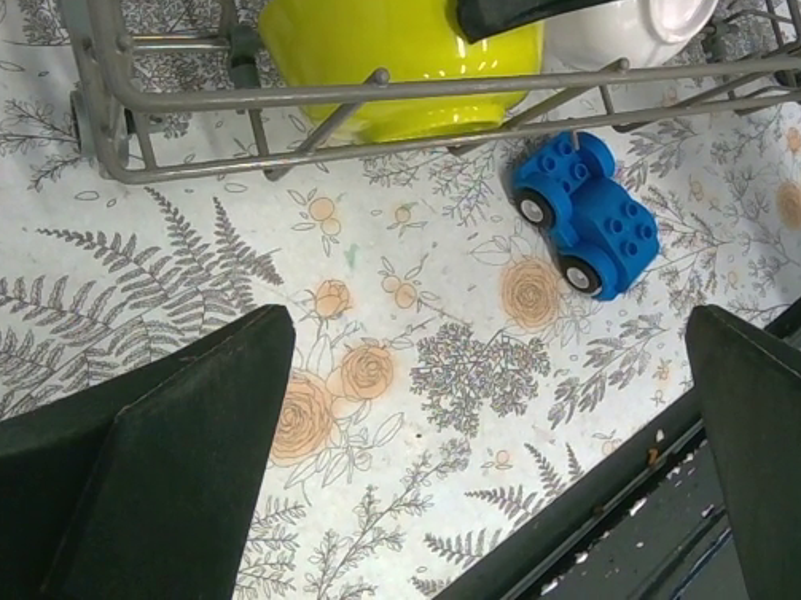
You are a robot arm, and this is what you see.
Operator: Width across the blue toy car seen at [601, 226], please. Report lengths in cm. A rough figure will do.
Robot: About 5 centimeters
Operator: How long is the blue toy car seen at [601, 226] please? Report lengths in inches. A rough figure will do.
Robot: About 4 inches
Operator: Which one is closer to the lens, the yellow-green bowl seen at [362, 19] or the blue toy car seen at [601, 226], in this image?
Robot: The yellow-green bowl
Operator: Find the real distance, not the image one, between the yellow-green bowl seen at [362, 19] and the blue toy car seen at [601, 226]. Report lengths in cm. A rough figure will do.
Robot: About 20 centimeters
